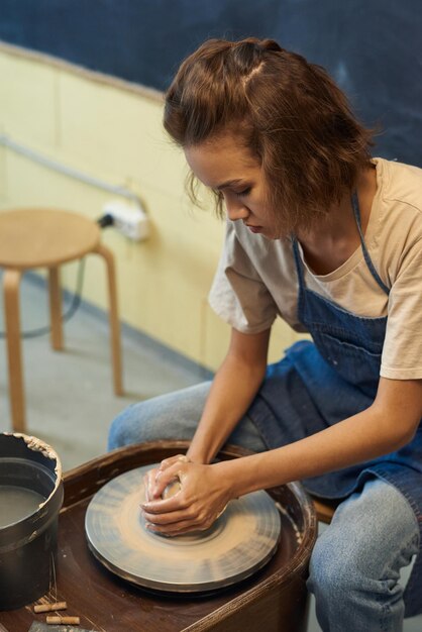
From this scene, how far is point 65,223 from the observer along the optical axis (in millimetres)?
2424

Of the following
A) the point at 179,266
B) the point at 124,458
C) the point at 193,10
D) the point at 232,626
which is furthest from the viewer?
the point at 179,266

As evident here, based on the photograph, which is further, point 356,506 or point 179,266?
point 179,266

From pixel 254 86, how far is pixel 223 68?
0.06m

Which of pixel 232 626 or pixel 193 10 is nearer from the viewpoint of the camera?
pixel 232 626

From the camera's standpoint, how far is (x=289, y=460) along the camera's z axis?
1342 mm

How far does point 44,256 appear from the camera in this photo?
88.3 inches

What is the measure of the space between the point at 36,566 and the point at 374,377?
2.04ft

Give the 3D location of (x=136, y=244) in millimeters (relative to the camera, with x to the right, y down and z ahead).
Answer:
(-229, -219, 2650)

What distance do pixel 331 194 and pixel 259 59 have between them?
220 millimetres

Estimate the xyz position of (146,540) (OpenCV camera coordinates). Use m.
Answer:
(-0.10, 0.35, 1.35)

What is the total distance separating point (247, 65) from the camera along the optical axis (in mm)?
1214

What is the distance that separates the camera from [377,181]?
52.5 inches

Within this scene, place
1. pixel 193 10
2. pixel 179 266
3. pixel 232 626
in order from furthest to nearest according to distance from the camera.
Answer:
pixel 179 266 > pixel 193 10 > pixel 232 626

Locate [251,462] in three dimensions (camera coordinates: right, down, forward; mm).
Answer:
(64, 229, 1342)

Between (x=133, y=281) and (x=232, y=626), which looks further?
(x=133, y=281)

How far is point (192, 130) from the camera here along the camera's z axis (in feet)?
3.99

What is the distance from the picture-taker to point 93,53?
247 centimetres

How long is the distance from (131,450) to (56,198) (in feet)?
5.22

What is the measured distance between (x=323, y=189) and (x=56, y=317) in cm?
157

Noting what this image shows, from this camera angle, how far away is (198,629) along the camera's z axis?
3.73 ft

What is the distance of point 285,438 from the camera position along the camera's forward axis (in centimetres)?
154

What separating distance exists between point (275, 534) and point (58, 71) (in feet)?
5.85
